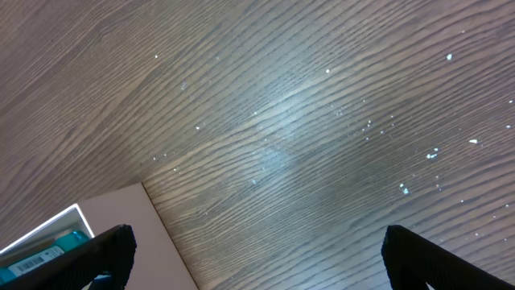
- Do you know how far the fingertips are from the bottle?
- around 15.4 inches
